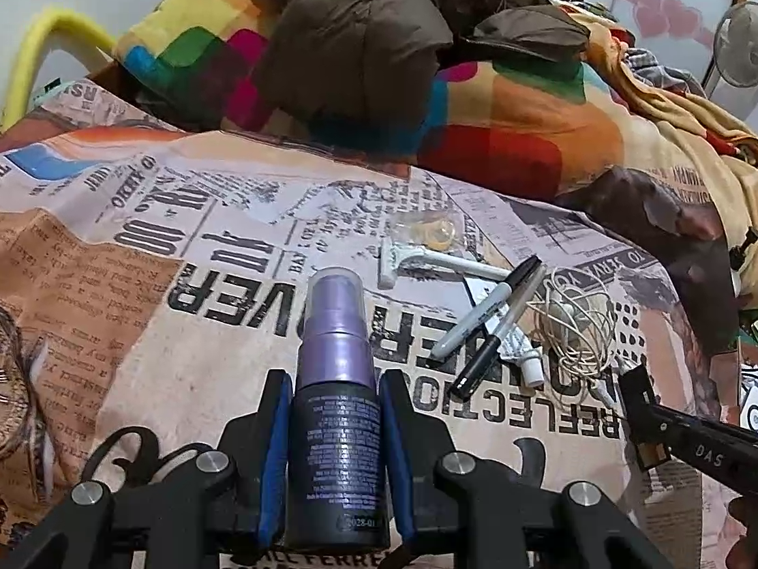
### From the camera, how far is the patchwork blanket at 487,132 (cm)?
Roughly 45 centimetres from the viewpoint.

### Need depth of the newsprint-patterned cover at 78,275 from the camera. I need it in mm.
Roughly 274 millimetres.

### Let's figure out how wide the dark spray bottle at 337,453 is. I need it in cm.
It measures about 2 centimetres.

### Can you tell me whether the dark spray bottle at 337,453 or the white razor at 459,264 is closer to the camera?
The dark spray bottle is closer to the camera.

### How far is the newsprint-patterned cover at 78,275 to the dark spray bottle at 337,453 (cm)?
About 27 centimetres, straight-line.

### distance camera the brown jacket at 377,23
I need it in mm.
It's roughly 333 millimetres from the lens.

